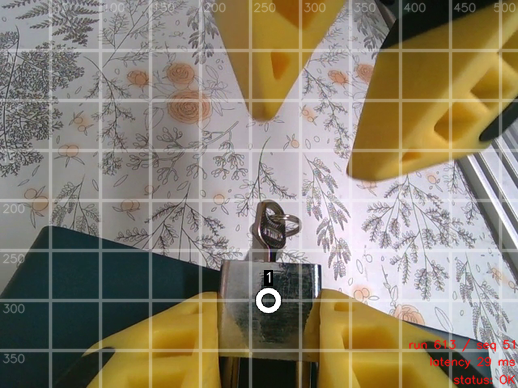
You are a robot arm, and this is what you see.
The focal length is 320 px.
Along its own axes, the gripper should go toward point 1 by 0.00 meters right and 0.01 meters up.
